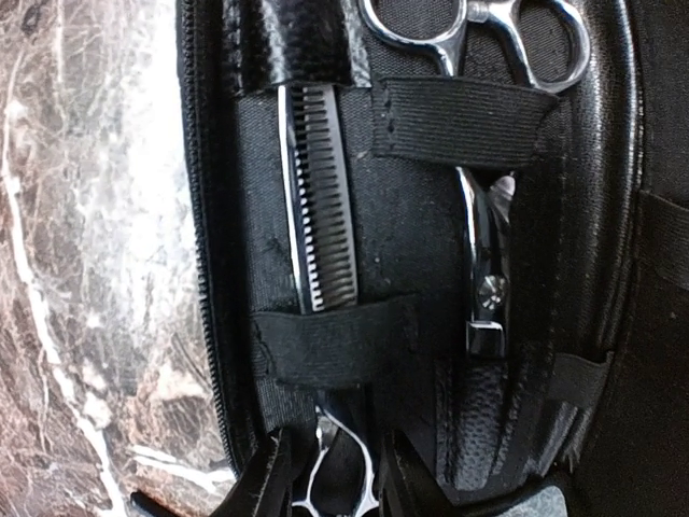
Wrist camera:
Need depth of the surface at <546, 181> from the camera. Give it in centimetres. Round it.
Around 8 cm.
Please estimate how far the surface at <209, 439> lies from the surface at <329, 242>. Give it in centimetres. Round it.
Around 7 cm.
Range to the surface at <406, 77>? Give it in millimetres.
Around 65 mm.
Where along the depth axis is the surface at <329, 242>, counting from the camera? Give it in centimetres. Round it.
Around 8 cm.
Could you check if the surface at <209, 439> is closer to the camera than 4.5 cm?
No.
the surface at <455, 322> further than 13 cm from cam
No.
